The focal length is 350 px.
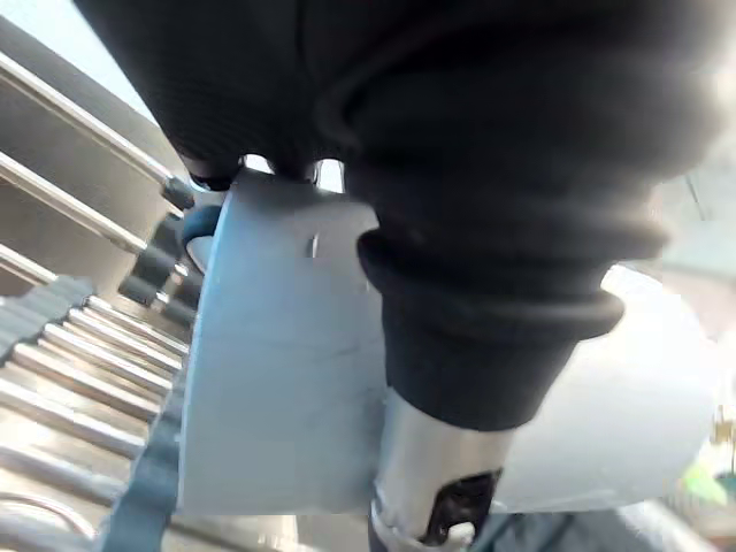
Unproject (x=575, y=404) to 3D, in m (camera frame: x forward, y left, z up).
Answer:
(0.106, -0.060, -0.035)

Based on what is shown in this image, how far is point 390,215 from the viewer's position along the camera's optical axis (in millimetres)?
58

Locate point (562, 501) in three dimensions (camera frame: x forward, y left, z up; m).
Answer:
(0.116, -0.061, -0.072)

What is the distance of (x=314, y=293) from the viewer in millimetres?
89

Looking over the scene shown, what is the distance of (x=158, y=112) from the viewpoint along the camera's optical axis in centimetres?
7.5

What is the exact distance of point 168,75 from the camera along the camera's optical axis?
0.062 metres

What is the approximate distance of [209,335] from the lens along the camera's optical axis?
0.267 feet

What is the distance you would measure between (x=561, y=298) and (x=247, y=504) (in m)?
0.090

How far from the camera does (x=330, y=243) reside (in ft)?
0.308

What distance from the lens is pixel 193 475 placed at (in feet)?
0.282

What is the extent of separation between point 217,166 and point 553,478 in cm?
13.7

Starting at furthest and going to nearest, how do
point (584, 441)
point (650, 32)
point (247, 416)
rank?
point (584, 441)
point (247, 416)
point (650, 32)

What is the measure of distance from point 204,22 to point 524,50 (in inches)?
1.76

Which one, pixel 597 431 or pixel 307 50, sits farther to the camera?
pixel 597 431

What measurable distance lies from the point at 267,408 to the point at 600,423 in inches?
3.90

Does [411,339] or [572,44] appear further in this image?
[411,339]

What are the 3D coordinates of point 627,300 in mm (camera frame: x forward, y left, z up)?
(119, -84, -5)

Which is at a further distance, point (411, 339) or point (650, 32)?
point (411, 339)

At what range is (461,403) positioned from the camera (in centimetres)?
6.6

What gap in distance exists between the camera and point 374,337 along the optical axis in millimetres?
89

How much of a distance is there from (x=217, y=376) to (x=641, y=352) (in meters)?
0.127

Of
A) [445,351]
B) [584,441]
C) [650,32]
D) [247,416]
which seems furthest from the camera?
[584,441]

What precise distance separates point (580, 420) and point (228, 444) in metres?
0.100
